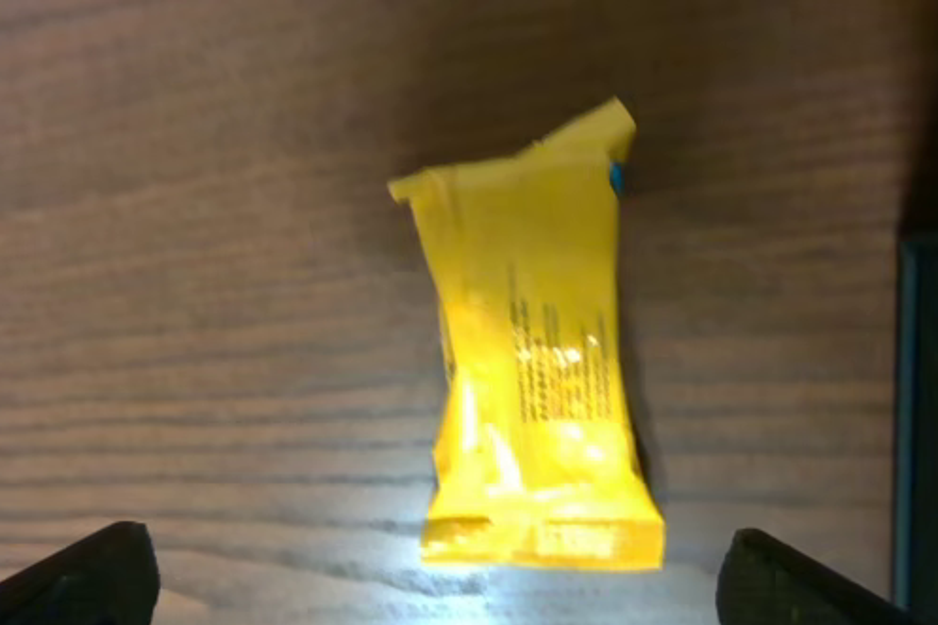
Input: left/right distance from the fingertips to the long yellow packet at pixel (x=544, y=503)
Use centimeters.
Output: right by 3.0 cm
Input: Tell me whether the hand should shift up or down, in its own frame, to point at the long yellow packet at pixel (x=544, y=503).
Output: down
